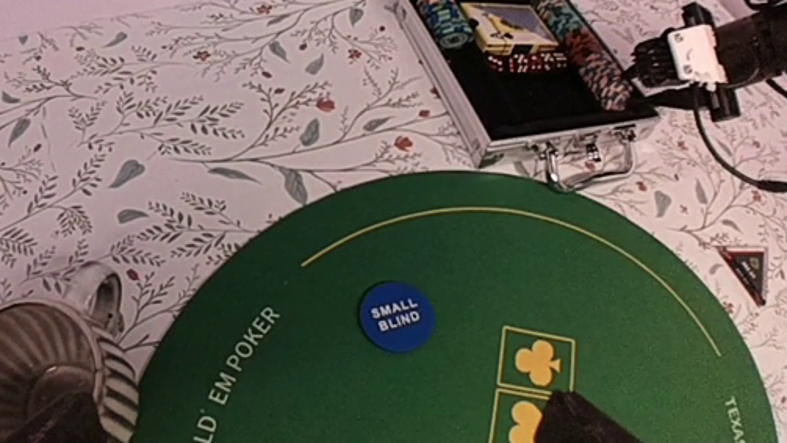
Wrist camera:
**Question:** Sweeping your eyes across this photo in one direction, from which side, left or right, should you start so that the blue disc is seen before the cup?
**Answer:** right

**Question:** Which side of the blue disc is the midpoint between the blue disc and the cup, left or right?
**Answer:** left

